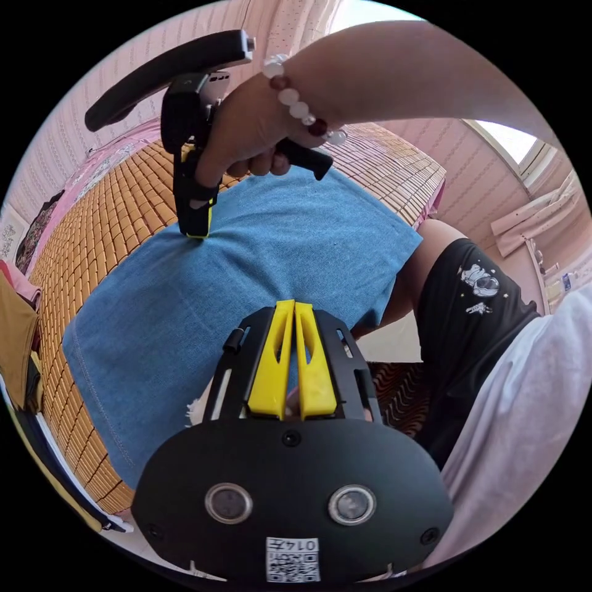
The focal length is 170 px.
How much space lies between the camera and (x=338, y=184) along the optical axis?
0.24 meters

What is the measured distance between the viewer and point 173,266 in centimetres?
14.9

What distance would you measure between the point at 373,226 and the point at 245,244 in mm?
174

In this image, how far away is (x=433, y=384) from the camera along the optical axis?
0.17 meters

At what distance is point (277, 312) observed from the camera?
0.365 feet

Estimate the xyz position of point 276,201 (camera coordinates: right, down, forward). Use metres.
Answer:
(-0.029, -0.130, 0.205)

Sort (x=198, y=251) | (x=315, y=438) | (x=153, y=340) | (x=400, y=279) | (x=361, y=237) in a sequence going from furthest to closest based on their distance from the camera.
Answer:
(x=400, y=279) → (x=361, y=237) → (x=198, y=251) → (x=153, y=340) → (x=315, y=438)

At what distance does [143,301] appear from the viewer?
0.13 metres

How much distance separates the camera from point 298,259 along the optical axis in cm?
17.5

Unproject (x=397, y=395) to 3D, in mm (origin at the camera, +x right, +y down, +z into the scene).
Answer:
(158, 150, 229)

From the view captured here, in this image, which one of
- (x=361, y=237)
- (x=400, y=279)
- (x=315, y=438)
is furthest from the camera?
(x=400, y=279)

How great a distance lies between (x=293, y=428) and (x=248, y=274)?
14.0cm

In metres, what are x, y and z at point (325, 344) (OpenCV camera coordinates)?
(0.014, 0.022, 0.086)

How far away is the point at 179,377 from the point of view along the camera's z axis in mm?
117

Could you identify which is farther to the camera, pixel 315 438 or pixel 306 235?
pixel 306 235

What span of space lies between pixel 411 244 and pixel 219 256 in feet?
0.87

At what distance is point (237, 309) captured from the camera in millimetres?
148

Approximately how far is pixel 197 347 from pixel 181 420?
0.07 metres

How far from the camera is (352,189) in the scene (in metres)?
0.24

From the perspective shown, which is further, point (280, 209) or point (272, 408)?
point (280, 209)

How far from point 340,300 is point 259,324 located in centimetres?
9.8

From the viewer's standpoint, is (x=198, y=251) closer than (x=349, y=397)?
No

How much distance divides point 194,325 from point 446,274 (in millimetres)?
320
